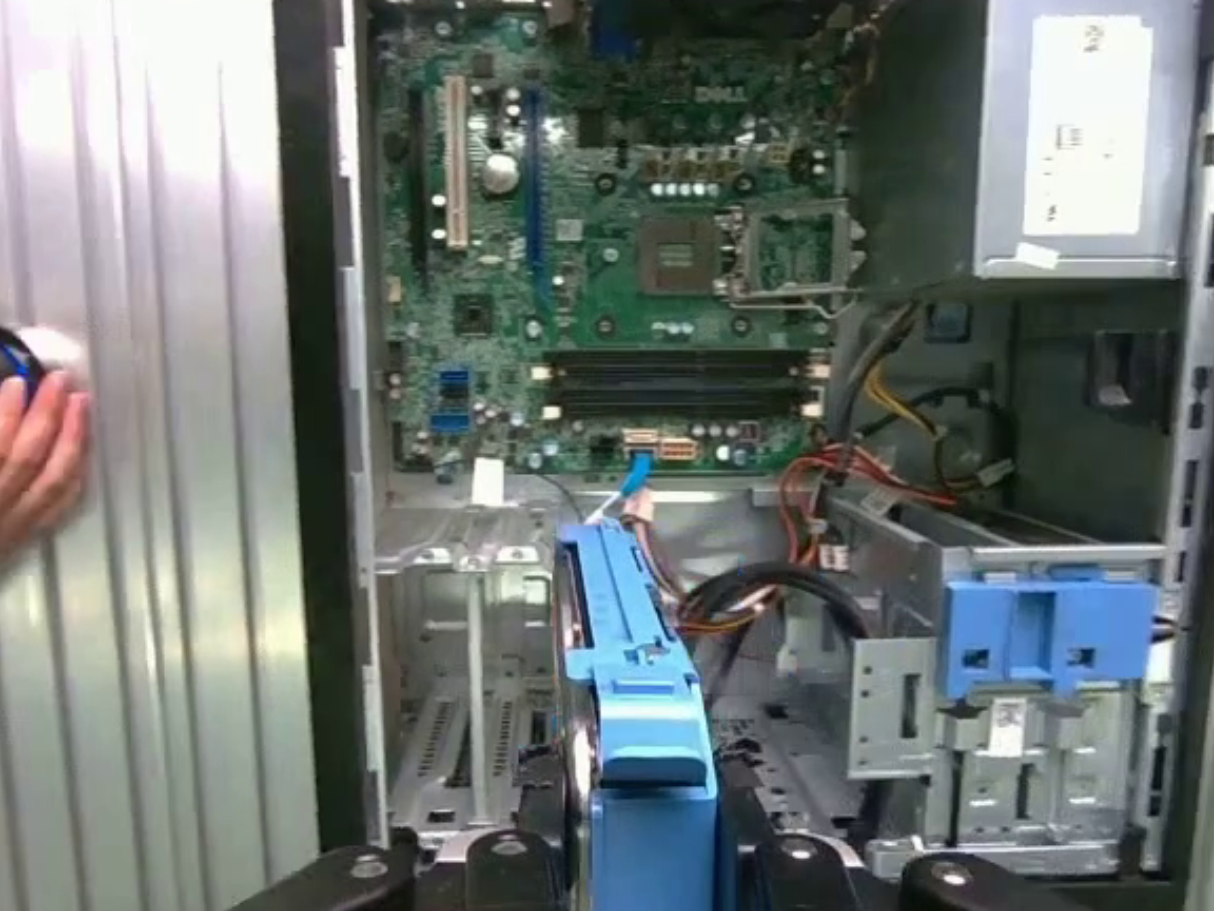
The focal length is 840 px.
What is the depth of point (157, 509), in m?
0.463
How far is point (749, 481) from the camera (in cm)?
48.7
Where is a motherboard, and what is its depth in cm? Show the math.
Pixel: (622, 233)
Opposite edges: (384, 244), (856, 244)
Span in pixels = 856 - 384 = 472 px
True span ~ 25.9 cm
Distance from the camera = focal length * true span / span in pixels = 840 * 25.9 / 472 = 46.1 cm
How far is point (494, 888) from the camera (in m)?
0.100
